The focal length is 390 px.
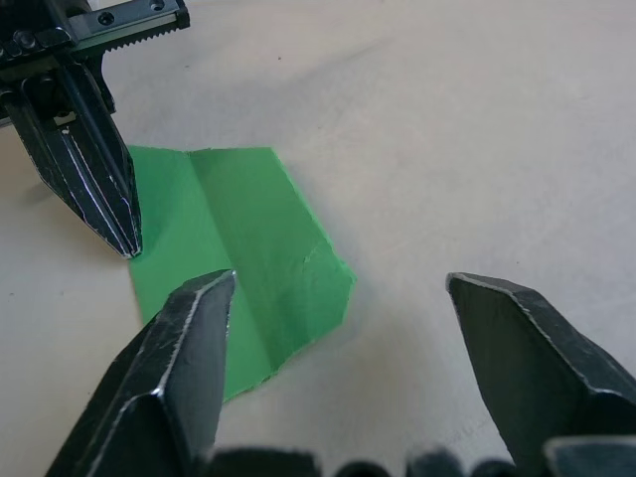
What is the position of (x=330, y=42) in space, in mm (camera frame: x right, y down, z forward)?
(6, -98, 196)

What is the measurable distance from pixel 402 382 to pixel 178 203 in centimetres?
10.7

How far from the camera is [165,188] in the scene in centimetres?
16.0

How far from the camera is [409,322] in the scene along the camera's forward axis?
115 millimetres

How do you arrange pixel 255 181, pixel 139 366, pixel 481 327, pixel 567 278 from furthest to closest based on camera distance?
pixel 255 181
pixel 567 278
pixel 481 327
pixel 139 366

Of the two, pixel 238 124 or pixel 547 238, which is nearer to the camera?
pixel 547 238

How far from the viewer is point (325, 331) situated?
11.7 cm

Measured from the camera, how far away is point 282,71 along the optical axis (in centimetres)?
19.0

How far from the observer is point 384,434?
0.326ft

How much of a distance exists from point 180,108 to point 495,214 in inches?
5.85

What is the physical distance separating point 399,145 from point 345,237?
47 millimetres

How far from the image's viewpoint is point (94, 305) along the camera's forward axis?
13.5 cm

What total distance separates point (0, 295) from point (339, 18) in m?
0.20

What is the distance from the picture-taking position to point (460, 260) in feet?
0.41

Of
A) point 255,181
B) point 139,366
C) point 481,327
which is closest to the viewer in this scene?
point 139,366

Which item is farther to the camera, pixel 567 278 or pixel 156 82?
pixel 156 82

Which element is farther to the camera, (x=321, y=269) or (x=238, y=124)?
(x=238, y=124)

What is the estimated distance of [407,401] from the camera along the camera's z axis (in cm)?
10.2

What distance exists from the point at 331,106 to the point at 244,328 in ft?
0.34

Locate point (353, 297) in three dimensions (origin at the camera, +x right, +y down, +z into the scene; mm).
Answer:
(11, 19, 122)

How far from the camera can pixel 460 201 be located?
0.14 meters

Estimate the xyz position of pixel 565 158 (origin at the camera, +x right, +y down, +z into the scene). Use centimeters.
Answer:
(9.0, -2.8, 14.1)

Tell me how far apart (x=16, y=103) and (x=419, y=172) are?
0.14 m
